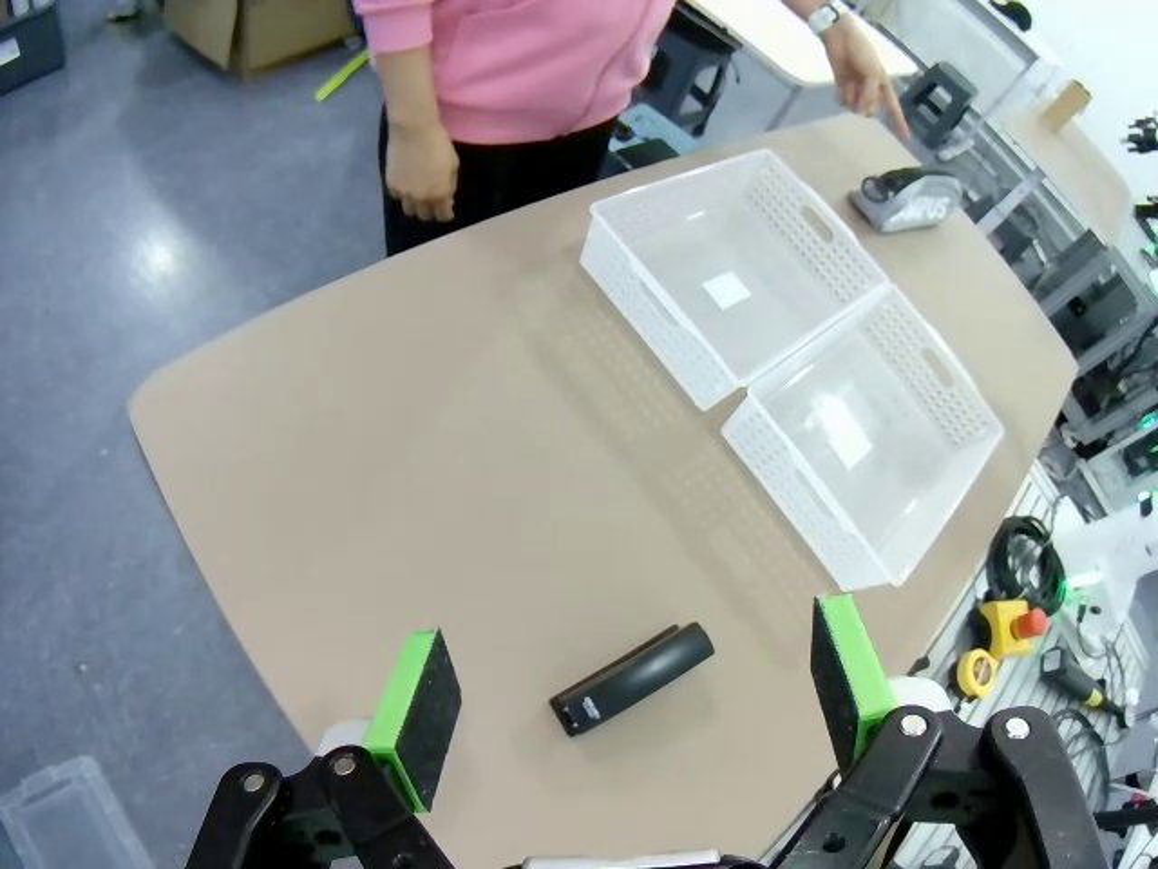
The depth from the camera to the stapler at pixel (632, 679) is 43.5cm.
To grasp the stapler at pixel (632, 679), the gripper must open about 3.4cm.
